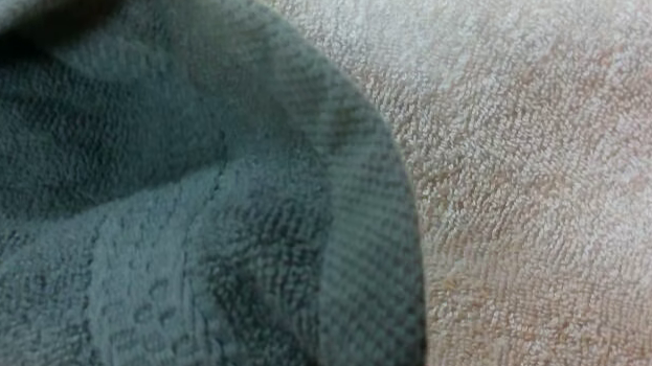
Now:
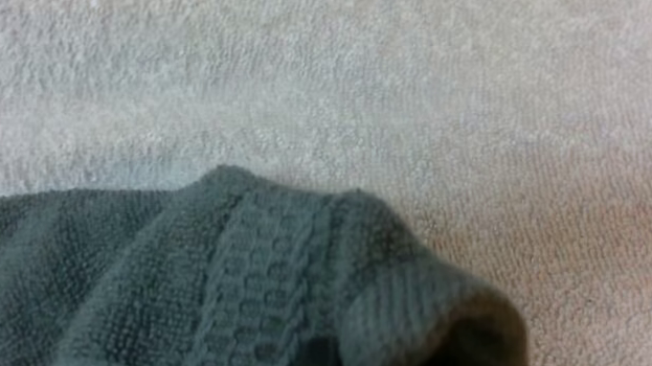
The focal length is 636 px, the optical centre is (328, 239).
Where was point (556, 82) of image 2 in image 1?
out of view
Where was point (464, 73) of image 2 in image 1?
out of view
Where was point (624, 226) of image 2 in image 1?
out of view
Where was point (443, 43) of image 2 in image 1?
out of view
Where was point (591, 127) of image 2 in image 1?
out of view
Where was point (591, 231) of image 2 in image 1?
out of view
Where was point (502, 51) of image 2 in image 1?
out of view
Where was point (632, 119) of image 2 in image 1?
out of view
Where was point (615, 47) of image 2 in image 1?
out of view
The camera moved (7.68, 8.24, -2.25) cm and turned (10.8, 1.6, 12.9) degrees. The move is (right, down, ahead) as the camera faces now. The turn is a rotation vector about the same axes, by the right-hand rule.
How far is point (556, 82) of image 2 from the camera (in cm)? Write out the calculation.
In image 1: out of view, so can't triangulate
Estimated depth: about 23.5 cm
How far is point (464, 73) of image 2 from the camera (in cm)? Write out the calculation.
In image 1: out of view, so can't triangulate
Estimated depth: about 23.5 cm
